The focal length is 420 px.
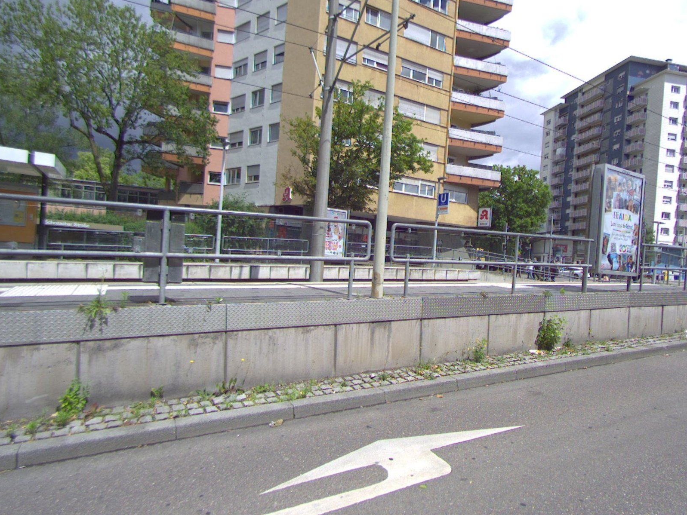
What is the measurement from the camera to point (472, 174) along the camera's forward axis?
33439 mm

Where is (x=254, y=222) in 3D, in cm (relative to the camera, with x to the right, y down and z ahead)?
(-505, -192, 2480)

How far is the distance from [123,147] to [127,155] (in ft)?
1.67

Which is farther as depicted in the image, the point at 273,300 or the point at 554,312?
the point at 554,312

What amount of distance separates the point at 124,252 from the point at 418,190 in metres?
30.4

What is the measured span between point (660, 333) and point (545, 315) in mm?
3165

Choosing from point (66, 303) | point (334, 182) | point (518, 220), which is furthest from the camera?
point (518, 220)

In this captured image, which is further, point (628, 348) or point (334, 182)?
point (334, 182)

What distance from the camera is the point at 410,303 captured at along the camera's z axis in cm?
522

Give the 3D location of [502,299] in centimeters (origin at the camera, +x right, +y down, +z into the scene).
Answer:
(230, 58, 597)

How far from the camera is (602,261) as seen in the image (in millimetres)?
7238

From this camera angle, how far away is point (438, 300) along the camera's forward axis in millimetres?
5435

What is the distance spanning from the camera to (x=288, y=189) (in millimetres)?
29547

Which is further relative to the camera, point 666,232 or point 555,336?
point 666,232

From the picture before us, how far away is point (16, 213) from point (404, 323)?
12.3m

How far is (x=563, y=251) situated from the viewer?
226 ft

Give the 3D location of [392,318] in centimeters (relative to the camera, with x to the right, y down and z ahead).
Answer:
(60, 72, 514)

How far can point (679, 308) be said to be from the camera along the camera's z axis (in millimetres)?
8426

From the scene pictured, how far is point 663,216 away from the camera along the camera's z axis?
7335 centimetres

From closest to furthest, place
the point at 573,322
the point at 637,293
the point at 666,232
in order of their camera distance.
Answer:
the point at 573,322, the point at 637,293, the point at 666,232

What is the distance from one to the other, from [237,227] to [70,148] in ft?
54.3

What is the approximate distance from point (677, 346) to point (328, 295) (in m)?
6.62

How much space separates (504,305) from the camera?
6.02 meters
